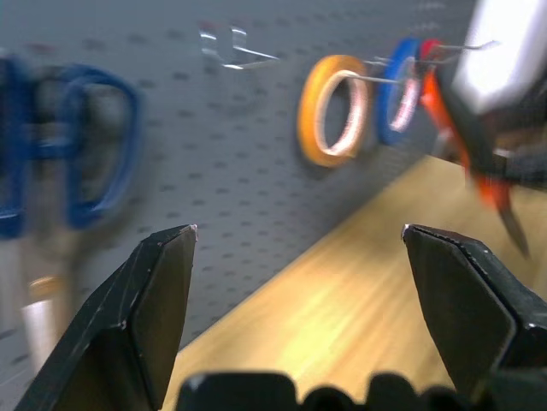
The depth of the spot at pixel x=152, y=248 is 3.1 in.
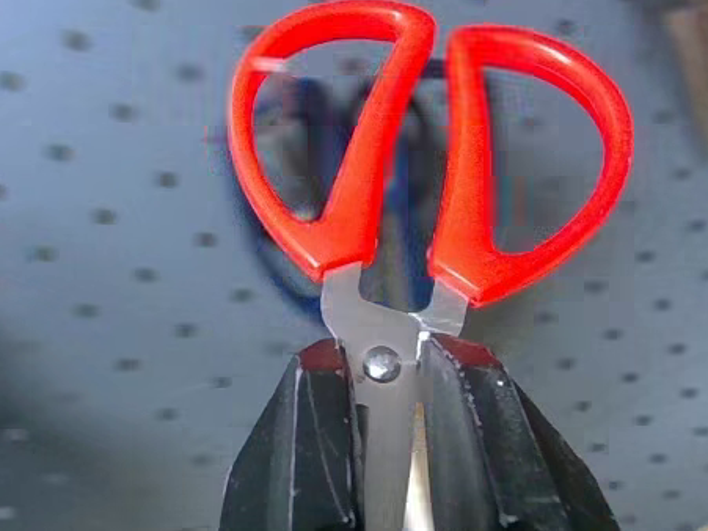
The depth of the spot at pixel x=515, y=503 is 2.6 in.
